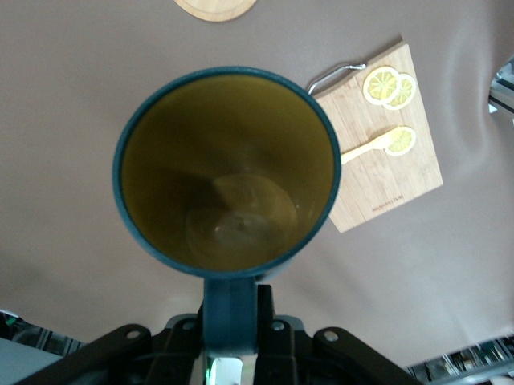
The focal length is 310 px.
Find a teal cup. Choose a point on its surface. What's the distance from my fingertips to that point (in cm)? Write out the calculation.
Where the fingertips would meet: at (239, 313), depth: about 16.4 cm
Teal cup: at (227, 168), depth: about 17.8 cm
Forward = object depth - fingertip depth = 17.8 - 16.4 = 1.4 cm
Right of the fingertips: about -0.8 cm
Down from the fingertips: about -7.8 cm
Distance = sqrt(forward^2 + right^2 + down^2) = sqrt(1.4^2 + (-0.8)^2 + (-7.8)^2) = 8.0 cm
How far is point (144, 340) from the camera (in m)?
0.110
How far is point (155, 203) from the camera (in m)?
0.136
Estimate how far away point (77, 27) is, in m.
0.403
